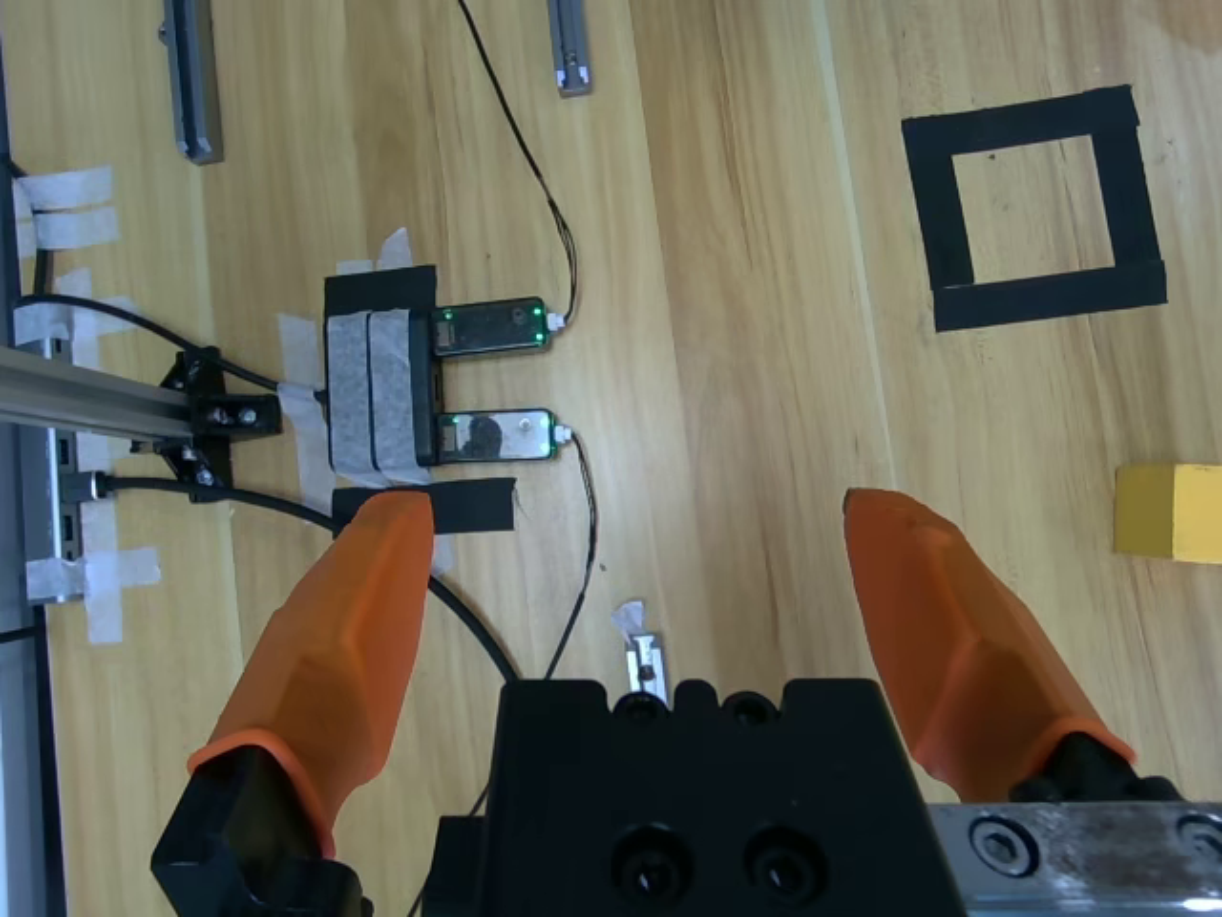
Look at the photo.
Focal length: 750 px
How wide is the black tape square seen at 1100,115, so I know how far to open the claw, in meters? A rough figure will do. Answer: approximately 0.10 m
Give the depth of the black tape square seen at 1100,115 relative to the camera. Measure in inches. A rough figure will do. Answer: approximately 13 in
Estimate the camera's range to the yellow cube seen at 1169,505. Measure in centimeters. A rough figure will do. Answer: approximately 29 cm
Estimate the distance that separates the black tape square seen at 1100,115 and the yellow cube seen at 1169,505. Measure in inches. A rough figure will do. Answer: approximately 7 in
